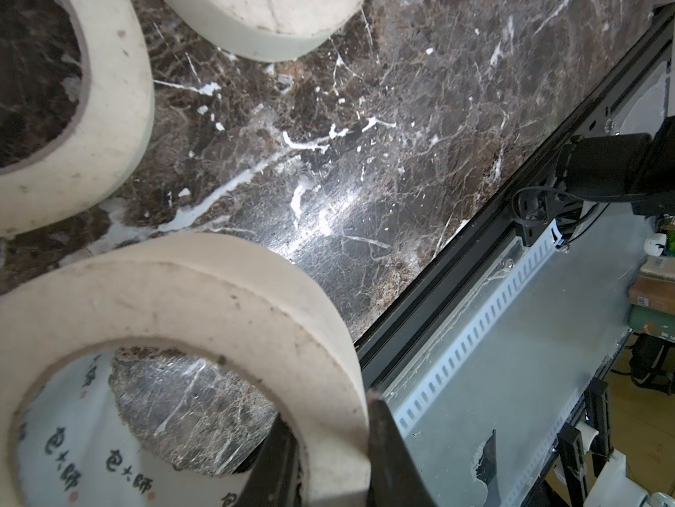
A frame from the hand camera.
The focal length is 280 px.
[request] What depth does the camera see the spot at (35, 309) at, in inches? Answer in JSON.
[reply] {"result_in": 2.4}
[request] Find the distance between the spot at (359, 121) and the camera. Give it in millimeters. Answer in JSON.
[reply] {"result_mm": 196}
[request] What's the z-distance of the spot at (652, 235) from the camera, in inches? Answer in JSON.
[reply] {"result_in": 22.1}
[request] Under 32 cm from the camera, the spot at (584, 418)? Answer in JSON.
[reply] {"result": false}
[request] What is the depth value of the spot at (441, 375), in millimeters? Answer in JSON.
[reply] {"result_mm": 304}
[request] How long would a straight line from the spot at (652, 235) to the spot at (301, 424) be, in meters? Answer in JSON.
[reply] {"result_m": 0.791}
